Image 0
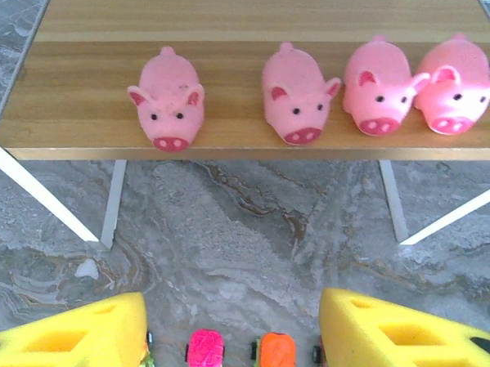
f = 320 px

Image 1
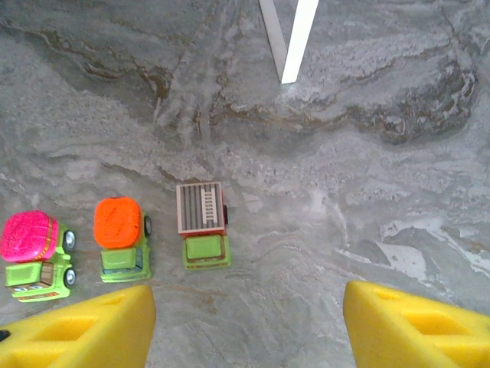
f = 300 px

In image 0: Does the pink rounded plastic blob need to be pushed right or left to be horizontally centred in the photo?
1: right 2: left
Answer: 2
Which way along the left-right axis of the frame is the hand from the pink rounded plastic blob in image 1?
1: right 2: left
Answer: 1
